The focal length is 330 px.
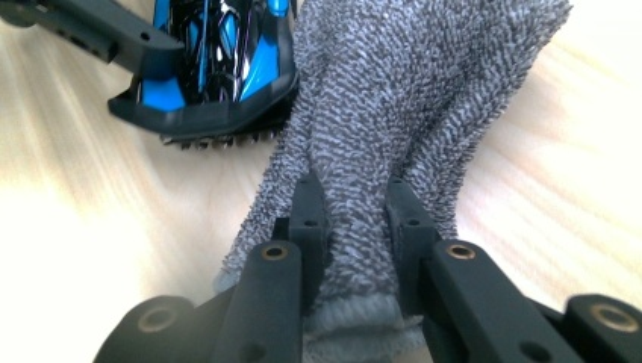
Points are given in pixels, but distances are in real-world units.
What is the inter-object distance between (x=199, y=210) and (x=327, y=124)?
73 millimetres

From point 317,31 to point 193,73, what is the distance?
0.050m

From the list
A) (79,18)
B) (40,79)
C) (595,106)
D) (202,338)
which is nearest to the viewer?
(202,338)

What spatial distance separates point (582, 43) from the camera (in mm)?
141

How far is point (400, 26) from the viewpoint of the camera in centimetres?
8.7

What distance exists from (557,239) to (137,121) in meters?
0.147

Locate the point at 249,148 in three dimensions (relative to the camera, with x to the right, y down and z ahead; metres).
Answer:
(-0.030, -0.014, 0.140)

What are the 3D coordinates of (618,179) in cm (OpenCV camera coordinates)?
(10.6, -0.1, 11.6)

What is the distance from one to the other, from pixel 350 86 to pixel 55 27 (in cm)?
9.6

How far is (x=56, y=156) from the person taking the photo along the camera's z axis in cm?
15.1

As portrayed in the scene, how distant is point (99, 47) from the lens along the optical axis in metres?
0.108

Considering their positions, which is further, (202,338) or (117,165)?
(117,165)

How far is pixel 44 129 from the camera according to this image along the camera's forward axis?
15.9 cm

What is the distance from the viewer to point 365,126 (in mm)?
84

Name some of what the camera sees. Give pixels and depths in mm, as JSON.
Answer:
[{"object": "grey fuzzy cloth", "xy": [409, 99], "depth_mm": 88}]

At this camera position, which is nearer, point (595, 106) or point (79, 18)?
point (79, 18)

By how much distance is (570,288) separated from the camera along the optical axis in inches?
4.10

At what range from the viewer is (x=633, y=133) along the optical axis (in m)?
0.122
